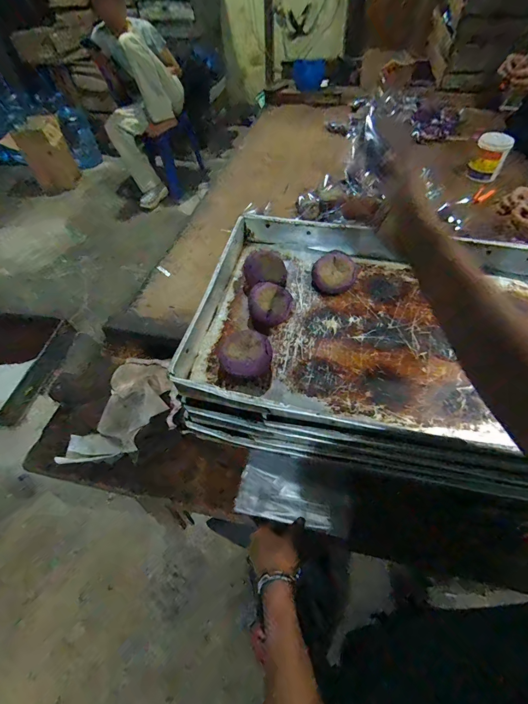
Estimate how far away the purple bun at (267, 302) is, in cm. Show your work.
Endpoints: (269, 282), (269, 328)
True size ≈ 8.2 cm
Size in the image = 328 - 282 = 46 px
Focal length ≈ 340 px
Distance from the camera = focal length · true size / size in the image = 340 · 8.2 / 46 = 60.6 cm
